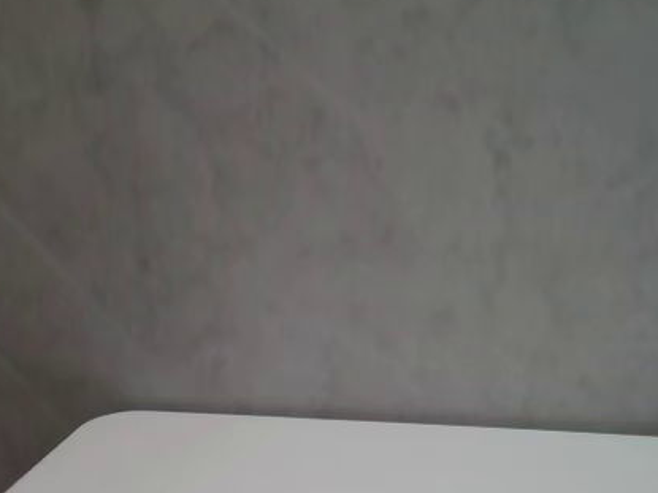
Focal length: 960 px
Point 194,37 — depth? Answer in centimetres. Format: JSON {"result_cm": 50.5}
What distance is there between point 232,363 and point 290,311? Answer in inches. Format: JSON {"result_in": 1.9}
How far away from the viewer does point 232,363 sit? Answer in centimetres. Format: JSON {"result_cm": 54.6}
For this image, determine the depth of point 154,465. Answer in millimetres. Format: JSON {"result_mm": 484}
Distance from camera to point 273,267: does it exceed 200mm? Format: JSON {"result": true}
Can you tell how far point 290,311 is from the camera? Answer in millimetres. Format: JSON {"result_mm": 532}
